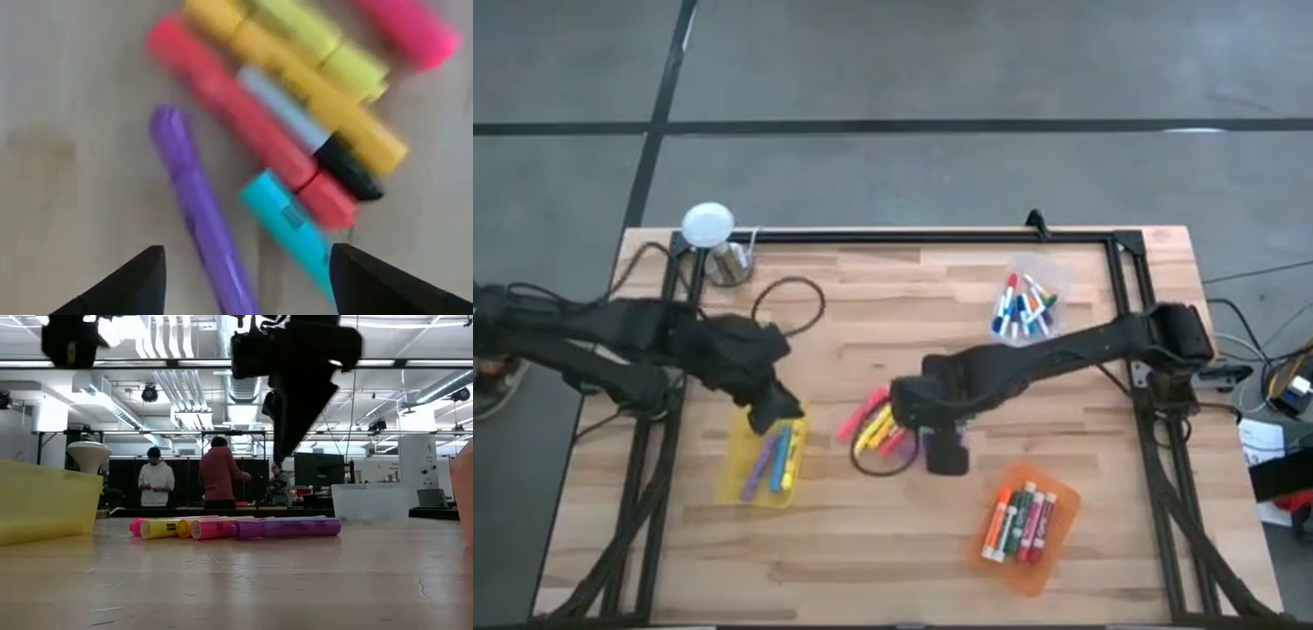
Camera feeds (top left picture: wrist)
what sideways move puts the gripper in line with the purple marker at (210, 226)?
Left: 14 millimetres
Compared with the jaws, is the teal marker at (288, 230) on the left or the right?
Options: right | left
right
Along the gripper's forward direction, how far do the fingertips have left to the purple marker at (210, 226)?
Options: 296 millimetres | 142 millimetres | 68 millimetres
68 millimetres
